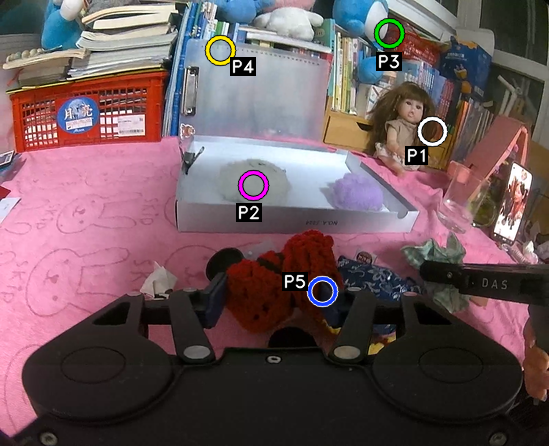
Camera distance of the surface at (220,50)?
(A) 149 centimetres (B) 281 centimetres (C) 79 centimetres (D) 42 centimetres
D

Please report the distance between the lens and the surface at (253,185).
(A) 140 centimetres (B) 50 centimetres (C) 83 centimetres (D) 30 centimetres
D

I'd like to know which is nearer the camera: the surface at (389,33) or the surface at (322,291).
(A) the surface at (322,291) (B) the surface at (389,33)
A

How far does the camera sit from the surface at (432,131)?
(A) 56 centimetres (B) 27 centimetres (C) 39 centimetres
A

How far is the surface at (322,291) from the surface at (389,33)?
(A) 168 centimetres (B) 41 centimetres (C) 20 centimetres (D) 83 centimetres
D

